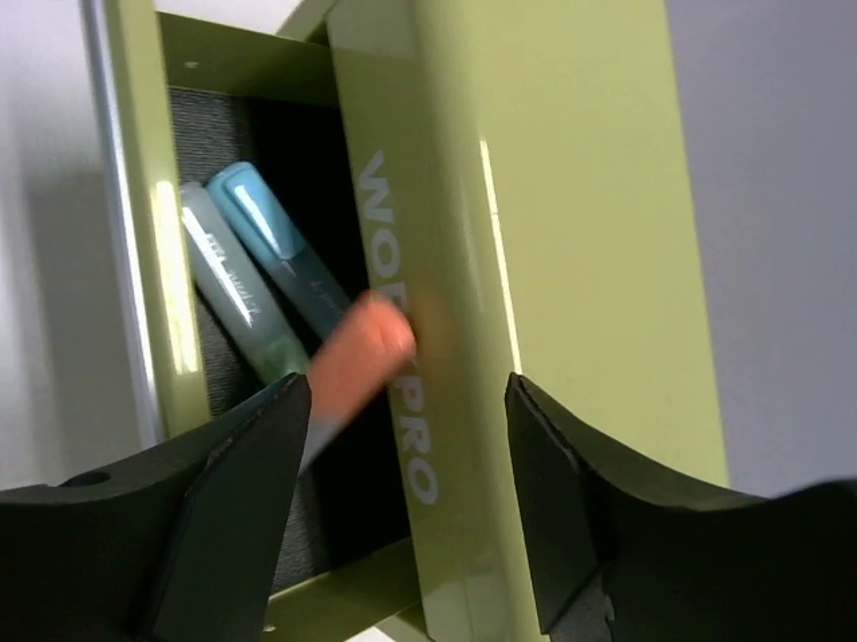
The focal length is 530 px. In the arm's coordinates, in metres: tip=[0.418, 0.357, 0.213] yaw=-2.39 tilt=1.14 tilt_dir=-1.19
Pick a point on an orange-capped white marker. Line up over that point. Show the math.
Orange-capped white marker: pixel (370, 344)
Spot straight below the gripper: (328, 387)
Gap right in the picture ≈ 0.007 m
Gap up in the picture ≈ 0.015 m
Picture right, in the arm's axes = (cos(yaw), sin(yaw)) = (cos(-2.39), sin(-2.39)) = (-0.731, -0.683)
Picture up, in the arm's axes = (-sin(yaw), cos(yaw)) = (0.683, -0.731)
Move = gap right × picture right + gap up × picture up = 0.007 × (-0.731, -0.683) + 0.015 × (0.683, -0.731) = (0.005, -0.016) m
Goal = tip + move = (0.418, 0.357) + (0.005, -0.016) = (0.423, 0.341) m
Length of the move = √(0.005² + (-0.016)²) = 0.017 m
Lined up before the move (within 0.02 m)? 0.017 < 0.02, so yes
